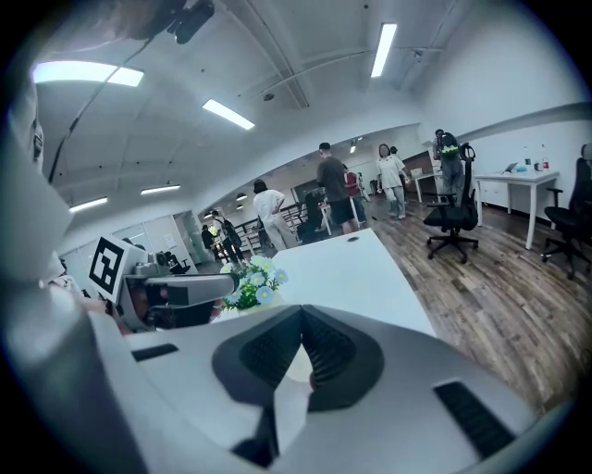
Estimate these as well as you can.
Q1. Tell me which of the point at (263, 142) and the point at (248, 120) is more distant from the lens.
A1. The point at (263, 142)

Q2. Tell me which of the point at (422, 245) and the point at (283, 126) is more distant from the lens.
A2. The point at (283, 126)

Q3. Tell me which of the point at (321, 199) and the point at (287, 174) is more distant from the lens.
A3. The point at (287, 174)

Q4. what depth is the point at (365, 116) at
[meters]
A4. About 2.71 meters

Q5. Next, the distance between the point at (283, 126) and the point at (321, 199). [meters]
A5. About 2.25 meters

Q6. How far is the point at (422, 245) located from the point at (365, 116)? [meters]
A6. About 3.39 meters

